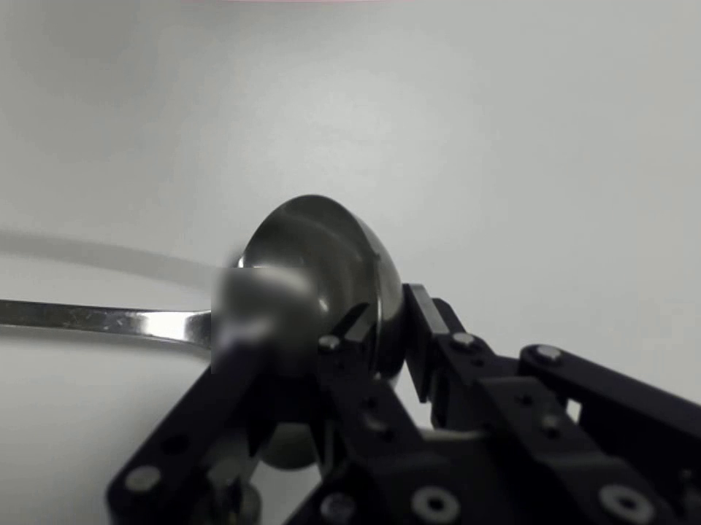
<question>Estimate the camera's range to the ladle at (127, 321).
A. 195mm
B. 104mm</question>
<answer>A. 195mm</answer>
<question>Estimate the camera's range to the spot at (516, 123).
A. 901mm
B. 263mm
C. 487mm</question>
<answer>B. 263mm</answer>
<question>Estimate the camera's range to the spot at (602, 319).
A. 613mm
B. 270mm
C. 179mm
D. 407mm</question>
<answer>B. 270mm</answer>
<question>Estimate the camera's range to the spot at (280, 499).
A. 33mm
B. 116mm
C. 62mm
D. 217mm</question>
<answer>D. 217mm</answer>
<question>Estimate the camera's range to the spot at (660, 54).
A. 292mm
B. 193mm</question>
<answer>A. 292mm</answer>
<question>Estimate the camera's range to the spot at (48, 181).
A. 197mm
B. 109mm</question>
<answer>A. 197mm</answer>
